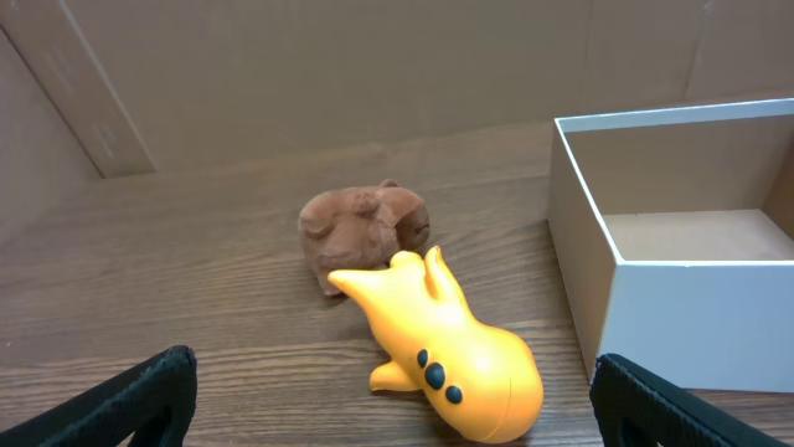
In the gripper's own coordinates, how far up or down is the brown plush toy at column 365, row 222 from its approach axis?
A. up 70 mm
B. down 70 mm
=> B
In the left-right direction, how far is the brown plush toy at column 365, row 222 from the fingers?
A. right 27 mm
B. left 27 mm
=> B
